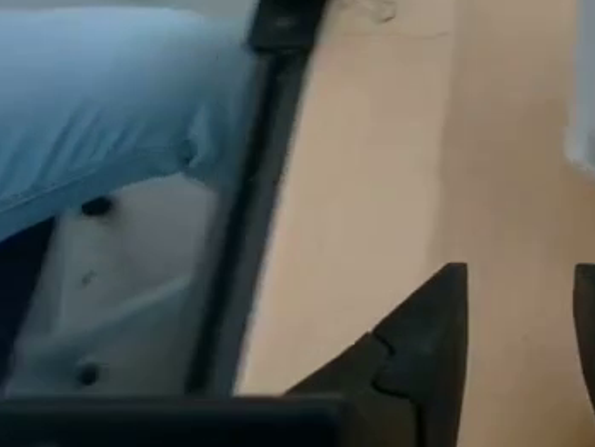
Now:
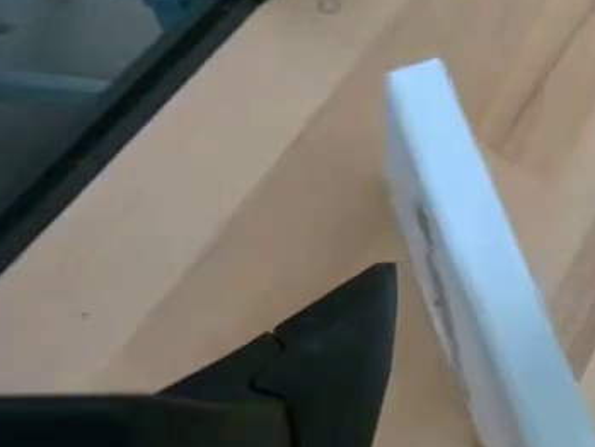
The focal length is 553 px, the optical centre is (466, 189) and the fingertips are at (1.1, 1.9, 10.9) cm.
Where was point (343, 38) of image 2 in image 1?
[422, 35]
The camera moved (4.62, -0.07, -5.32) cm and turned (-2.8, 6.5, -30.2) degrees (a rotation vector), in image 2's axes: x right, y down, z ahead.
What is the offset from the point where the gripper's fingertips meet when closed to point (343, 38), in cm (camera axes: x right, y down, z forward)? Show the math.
Same point in image 1: (422, 35)
Lens distortion: small
Without the rotation = (422, 35) rotated by (2.8, -6.5, 30.2) degrees = (453, -12)
Parallax in x = 453 − 343 = 110 px
Pixels from centre = 453 − 466 = -13 px
Depth = (focal length × move right − pixels from centre × move ahead) ÷ parallax = (553 × 4.62 − (-13) × (-5.32)) ÷ 110 = (2554.86 − 69.16) ÷ 110 = 2485.7 ÷ 110 = 22.6 cm
Right of the camera = (x − centre x) × depth ÷ focal length = (343 − 466) × 22.6 ÷ 553 = -5.0 cm
Down from the camera = (y − centre y) × depth ÷ focal length = (38 − 189) × 22.6 ÷ 553 = -6.2 cm
Offset = (right, down, depth) − fingertips = (-5.0, -6.2, 22.6) − (1.1, 1.9, 10.9) = (-6.1, -8.1, 11.7) cm
Between the fingers? no
